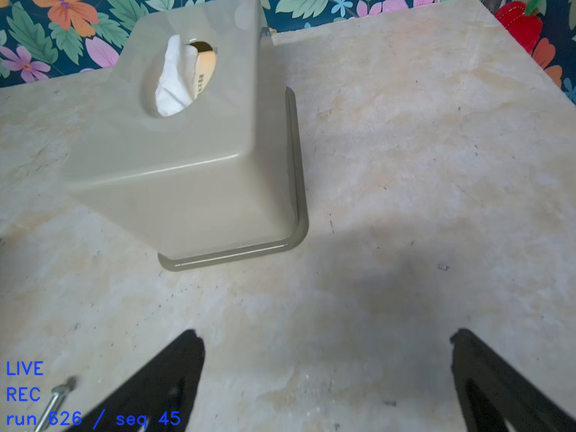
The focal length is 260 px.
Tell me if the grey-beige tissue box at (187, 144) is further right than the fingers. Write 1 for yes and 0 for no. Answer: 0
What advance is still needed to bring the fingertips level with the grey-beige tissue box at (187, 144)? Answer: 7.7 centimetres
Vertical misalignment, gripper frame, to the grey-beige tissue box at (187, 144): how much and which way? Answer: 5.0 centimetres up
